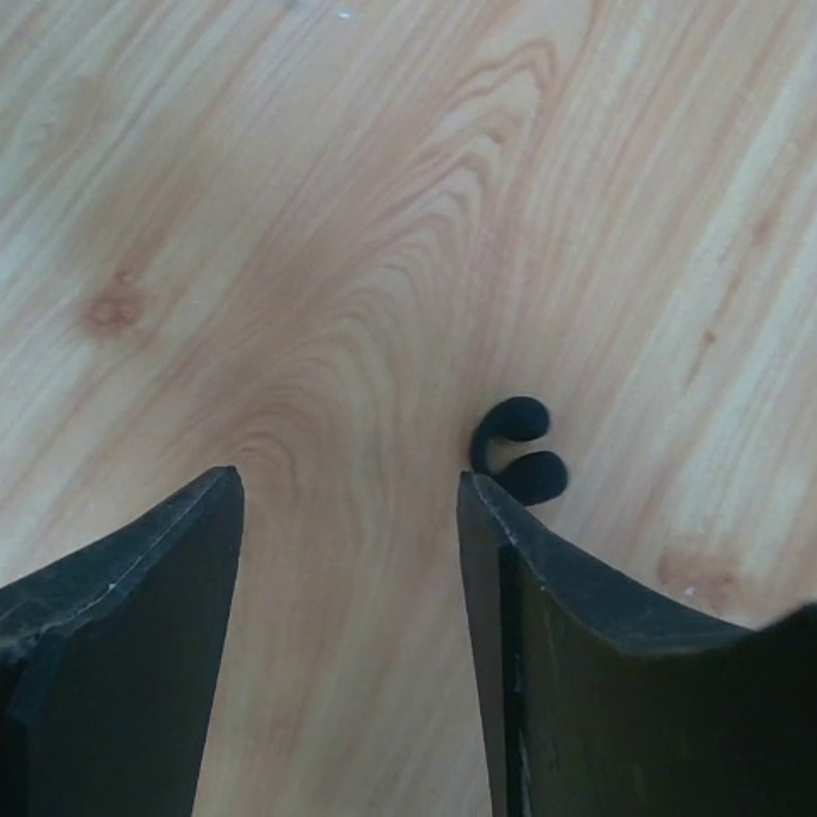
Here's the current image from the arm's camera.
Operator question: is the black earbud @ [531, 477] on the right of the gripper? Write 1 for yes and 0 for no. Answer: 1
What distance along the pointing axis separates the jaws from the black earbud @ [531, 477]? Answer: 0.023 m.
